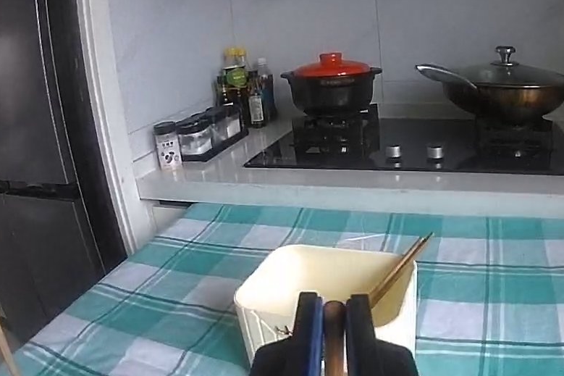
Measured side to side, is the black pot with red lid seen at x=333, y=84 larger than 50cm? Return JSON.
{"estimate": false}
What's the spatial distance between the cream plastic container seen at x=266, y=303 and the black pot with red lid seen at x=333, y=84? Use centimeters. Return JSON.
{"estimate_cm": 67.8}
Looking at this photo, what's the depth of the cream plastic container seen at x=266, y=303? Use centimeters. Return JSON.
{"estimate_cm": 46.1}
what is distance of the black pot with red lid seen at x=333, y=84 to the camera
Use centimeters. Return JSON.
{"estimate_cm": 102.7}
